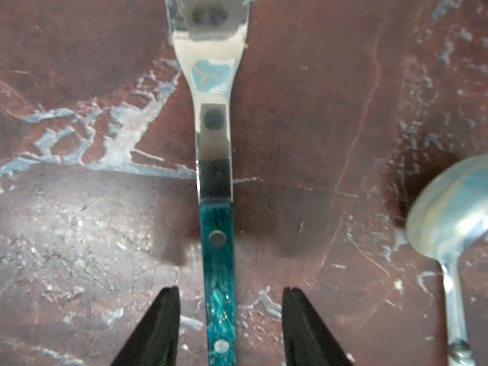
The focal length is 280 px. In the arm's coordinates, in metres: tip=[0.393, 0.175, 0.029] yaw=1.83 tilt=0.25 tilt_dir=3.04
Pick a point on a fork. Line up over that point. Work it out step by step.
Fork: at (217, 265)
Going straight down, the gripper lands at: (229, 282)
Gap right in the picture: about -0.004 m
Gap up in the picture: about 0.007 m
Picture right, in the arm's axes = (cos(yaw), sin(yaw)) = (cos(1.83), sin(1.83)) = (-0.256, 0.967)
Picture up, in the arm's axes = (-sin(yaw), cos(yaw)) = (-0.967, -0.256)
Move = gap right * picture right + gap up * picture up = -0.004 * (-0.256, 0.967) + 0.007 * (-0.967, -0.256) = (-0.006, -0.006) m
Target = tip + move = (0.393, 0.175) + (-0.006, -0.006) = (0.387, 0.169) m
Length of the move = sqrt((-0.006)^2 + (-0.006)^2) = 0.008 m
Lined up before moving (within 0.02 m)? 0.008 < 0.02, so yes
